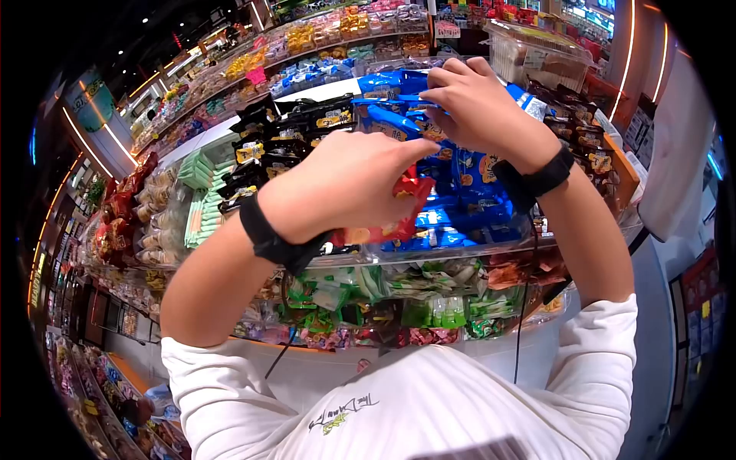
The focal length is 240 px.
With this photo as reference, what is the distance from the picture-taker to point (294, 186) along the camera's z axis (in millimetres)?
166

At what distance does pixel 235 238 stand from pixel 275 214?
38 millimetres

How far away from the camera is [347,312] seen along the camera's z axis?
863mm

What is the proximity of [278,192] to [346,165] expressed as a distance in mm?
56

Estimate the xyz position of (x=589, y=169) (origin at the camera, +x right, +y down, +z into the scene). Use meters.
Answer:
(0.385, -0.116, 0.279)

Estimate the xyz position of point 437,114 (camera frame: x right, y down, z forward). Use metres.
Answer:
(0.077, -0.150, 0.259)

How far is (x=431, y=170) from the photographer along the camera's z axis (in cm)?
38.6

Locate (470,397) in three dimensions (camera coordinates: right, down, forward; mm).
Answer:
(118, 206, 224)

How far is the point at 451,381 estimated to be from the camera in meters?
0.28

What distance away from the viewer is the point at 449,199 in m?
0.36

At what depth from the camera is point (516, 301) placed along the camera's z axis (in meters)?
0.77

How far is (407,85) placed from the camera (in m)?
0.33

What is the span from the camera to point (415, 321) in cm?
79.1

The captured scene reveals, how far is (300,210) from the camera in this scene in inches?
6.29
